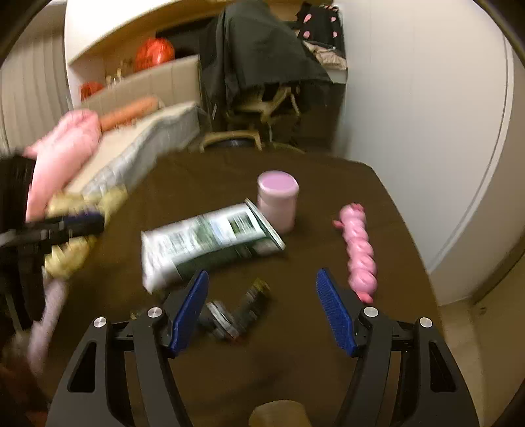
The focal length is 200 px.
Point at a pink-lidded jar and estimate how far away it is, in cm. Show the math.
Pixel: (279, 200)
Edges: (257, 202), (296, 202)
Span in the image = 296 − 257 = 39 px
Real span ≈ 5.1 cm
Depth = focal length × real span ÷ span in the image = 200 × 5.1 ÷ 39 = 26.2 cm
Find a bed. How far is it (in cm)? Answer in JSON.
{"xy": [137, 141], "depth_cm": 60.6}
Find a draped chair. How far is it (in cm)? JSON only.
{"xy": [262, 66], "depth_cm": 74.2}
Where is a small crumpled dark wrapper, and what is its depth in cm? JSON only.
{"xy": [249, 311], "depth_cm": 18.5}
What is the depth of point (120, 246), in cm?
24.7
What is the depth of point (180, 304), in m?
0.08
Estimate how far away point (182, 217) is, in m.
0.29
